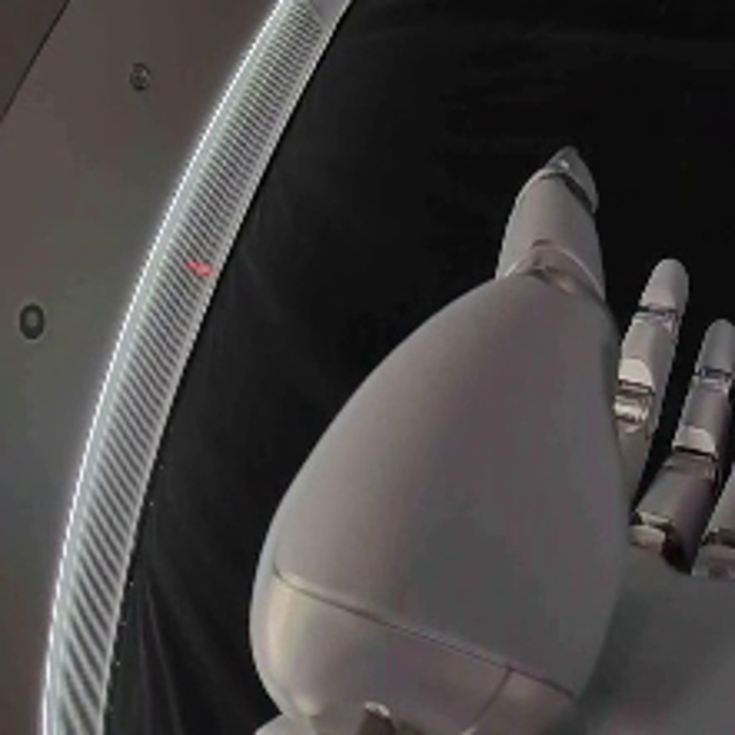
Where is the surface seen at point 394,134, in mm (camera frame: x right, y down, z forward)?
(42, -393, 916)

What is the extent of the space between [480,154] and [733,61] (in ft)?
1.449

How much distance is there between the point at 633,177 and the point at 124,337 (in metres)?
1.308

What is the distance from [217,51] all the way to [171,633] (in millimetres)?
1282

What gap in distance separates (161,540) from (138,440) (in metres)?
0.231

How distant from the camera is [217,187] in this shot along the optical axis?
1283 mm

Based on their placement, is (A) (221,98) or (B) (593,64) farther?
(A) (221,98)

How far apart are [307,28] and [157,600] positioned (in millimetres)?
1402

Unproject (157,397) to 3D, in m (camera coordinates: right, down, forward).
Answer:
(-0.608, 0.082, 1.291)

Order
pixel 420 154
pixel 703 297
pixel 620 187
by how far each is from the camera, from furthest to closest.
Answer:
pixel 420 154, pixel 620 187, pixel 703 297

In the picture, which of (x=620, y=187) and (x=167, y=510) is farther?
(x=167, y=510)

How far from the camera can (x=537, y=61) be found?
2.265ft

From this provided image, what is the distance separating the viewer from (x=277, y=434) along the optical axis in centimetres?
93.6

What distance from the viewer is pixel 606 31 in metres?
0.597

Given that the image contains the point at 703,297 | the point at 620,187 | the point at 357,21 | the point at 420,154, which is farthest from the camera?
the point at 357,21

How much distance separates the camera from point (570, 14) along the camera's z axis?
65.9cm

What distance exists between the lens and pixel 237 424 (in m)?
1.051

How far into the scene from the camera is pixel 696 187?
0.452m

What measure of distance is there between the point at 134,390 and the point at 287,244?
23.28 inches

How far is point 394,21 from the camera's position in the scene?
1.065 metres

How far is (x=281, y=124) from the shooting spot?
1322 mm

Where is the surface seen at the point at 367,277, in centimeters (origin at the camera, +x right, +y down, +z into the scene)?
(-0.2, -13.4, 85.4)

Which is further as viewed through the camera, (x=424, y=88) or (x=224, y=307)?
(x=224, y=307)
